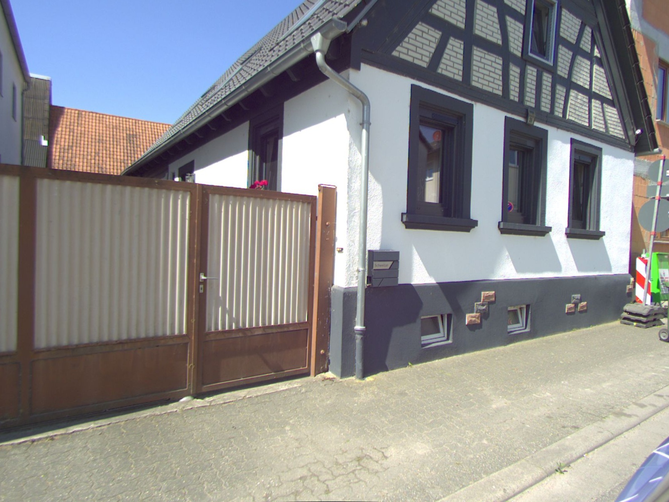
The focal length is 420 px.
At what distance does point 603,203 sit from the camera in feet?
24.5

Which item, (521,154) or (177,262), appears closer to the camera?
(177,262)

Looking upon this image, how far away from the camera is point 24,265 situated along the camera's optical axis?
295 cm

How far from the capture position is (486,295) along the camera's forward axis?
5.54 metres

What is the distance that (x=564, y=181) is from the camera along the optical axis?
6689 millimetres

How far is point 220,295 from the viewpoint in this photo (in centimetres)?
380

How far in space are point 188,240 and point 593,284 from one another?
22.6 feet

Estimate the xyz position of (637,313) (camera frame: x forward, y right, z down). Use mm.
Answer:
(7545, 5475, 1082)

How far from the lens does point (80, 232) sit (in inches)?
124

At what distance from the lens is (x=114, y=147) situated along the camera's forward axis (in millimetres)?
26526

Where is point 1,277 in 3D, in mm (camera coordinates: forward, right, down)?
(2896, -2332, 174)

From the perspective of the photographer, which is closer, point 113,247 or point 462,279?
point 113,247

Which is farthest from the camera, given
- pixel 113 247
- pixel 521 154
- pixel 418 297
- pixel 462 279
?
pixel 521 154

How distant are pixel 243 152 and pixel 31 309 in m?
4.07

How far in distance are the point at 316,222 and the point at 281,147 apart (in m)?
1.60

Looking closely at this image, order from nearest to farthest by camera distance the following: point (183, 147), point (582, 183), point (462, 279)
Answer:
point (462, 279) < point (582, 183) < point (183, 147)

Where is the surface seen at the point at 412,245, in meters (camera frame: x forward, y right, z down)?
(4.85, 0.91, -0.06)

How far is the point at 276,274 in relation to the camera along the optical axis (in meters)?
4.12

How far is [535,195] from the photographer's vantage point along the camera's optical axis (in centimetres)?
638

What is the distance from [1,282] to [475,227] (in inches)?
195

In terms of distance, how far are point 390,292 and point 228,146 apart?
13.5 feet

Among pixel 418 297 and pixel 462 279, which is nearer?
pixel 418 297

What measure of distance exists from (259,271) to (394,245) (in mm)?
1568
